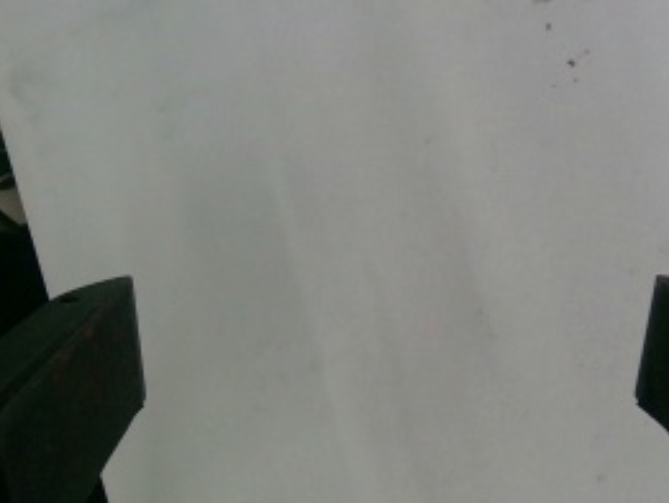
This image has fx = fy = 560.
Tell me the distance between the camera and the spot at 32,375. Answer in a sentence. The spot at 32,375 appears at a camera distance of 6.5cm.
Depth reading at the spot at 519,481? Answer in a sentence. In this image, the depth of the spot at 519,481 is roughly 18.1cm.
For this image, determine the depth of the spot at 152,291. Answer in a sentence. Seen from the camera, the spot at 152,291 lies at a depth of 19.0cm.
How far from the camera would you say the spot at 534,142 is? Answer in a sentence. The distance from the camera to the spot at 534,142 comes out to 17.6cm.
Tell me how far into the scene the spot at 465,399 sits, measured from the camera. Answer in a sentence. The spot at 465,399 lies at roughly 18.1cm from the camera.
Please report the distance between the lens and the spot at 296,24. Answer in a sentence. The spot at 296,24 lies at roughly 18.1cm from the camera.
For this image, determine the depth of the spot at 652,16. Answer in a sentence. In camera coordinates, the spot at 652,16 has a depth of 17.1cm.
